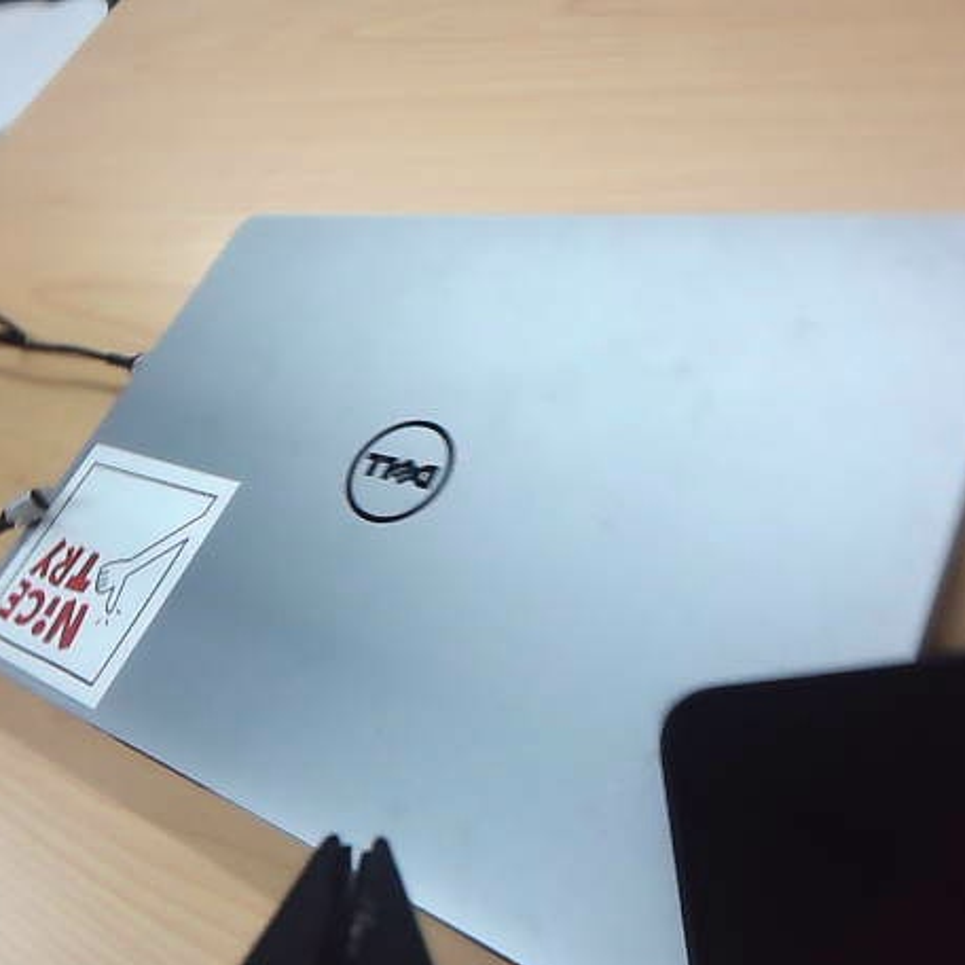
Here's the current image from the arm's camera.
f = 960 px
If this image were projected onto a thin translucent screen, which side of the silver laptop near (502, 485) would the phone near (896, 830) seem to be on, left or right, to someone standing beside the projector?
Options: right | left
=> right
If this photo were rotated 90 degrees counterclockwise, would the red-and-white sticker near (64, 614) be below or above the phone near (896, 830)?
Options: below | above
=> below
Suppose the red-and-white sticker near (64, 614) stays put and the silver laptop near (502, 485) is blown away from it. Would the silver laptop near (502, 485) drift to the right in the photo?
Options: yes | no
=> yes
